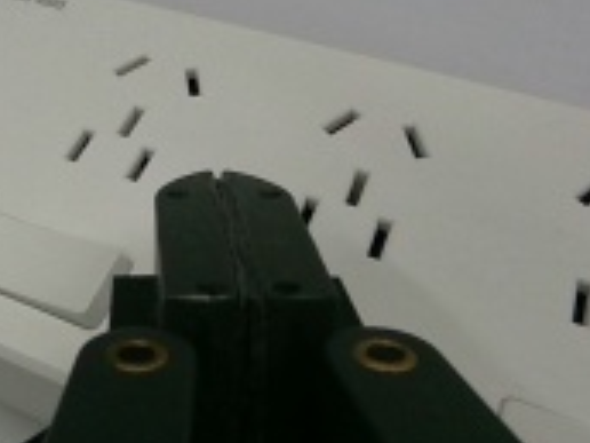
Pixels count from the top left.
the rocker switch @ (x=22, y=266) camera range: 4.7 inches.
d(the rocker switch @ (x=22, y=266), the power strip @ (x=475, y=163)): 3.2 inches.
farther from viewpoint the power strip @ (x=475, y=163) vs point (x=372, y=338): The power strip @ (x=475, y=163).
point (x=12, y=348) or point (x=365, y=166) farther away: Point (x=365, y=166).
